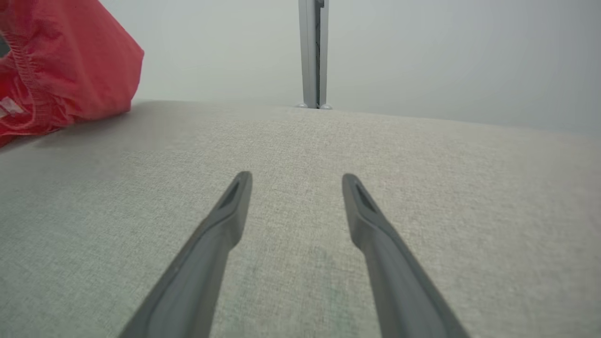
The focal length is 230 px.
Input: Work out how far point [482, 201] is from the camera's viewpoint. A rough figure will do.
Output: The camera sees point [482, 201] at a depth of 17 centimeters.
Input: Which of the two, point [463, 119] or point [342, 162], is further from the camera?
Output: Of point [463, 119] and point [342, 162], the camera is farther from point [463, 119].
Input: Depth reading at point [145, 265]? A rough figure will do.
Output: Along the camera's viewing axis, point [145, 265] is 15 centimeters out.
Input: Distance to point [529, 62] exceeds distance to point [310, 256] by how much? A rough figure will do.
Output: Relative to point [310, 256], point [529, 62] is further back by 28 centimeters.
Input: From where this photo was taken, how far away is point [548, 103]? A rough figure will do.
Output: Measured from the camera, point [548, 103] is 45 centimeters away.
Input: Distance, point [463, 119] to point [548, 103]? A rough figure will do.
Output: Point [463, 119] and point [548, 103] sit about 16 centimeters from each other.
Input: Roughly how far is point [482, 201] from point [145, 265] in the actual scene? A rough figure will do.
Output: As the crow flies, point [482, 201] to point [145, 265] is 25 centimeters.
